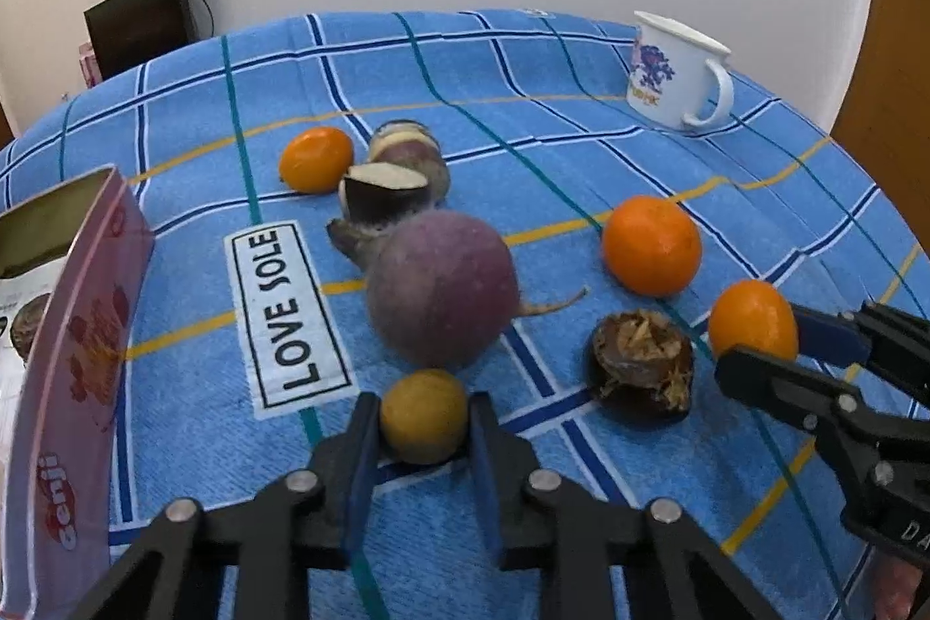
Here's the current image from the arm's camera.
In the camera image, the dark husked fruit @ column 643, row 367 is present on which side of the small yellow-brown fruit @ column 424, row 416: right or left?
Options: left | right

right

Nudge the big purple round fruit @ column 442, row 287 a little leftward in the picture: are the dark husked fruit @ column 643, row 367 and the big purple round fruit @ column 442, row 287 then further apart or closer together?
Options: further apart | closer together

further apart

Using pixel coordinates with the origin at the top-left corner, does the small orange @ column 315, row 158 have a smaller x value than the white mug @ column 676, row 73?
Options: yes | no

yes

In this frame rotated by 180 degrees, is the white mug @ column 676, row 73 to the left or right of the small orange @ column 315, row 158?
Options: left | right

left

